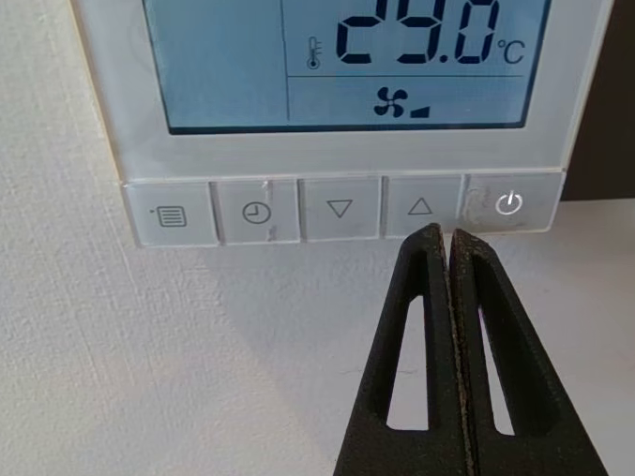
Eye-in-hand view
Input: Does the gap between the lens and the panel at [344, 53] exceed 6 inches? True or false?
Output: False
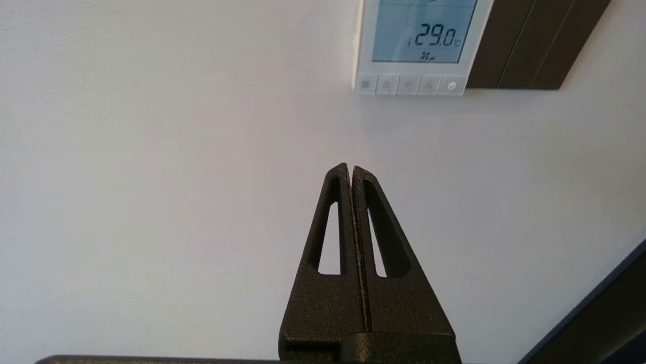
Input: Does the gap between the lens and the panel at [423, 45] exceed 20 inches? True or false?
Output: False
